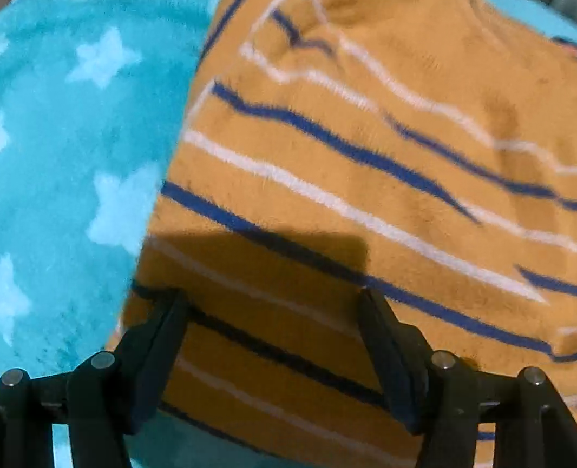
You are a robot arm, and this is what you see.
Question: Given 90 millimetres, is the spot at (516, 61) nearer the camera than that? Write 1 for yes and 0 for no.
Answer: 0

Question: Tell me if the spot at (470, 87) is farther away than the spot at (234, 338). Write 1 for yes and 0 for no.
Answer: 1

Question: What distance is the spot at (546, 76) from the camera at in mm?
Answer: 141 millimetres.

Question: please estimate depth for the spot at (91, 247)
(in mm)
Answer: 146 millimetres.

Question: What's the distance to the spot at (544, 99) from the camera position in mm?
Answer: 133 millimetres.

